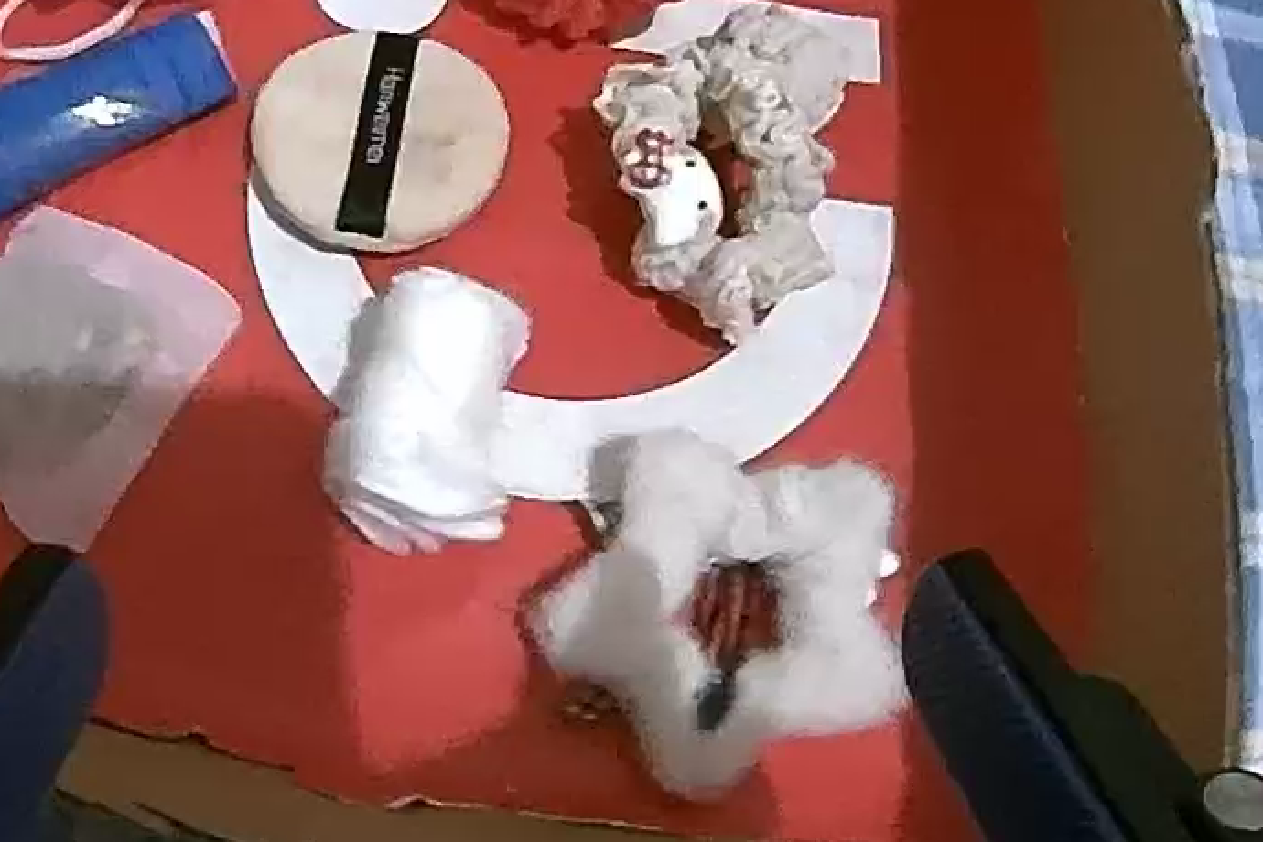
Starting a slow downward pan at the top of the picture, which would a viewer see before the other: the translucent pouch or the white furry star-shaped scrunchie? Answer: the translucent pouch
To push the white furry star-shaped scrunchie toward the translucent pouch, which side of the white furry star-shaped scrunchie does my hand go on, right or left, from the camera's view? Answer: right
